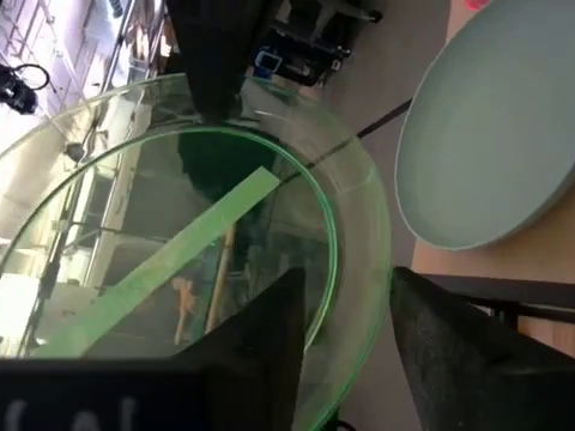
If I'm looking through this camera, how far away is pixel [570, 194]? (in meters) 0.214 m
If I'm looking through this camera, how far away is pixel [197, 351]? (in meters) 0.062 m
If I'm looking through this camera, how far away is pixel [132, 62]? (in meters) 4.331 m
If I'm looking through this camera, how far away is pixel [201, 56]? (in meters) 0.150 m
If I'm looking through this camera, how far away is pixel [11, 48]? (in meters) 3.531 m
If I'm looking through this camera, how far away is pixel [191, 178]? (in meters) 0.147 m
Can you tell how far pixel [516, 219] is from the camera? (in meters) 0.228 m
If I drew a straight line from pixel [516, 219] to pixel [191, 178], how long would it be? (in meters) 0.195 m
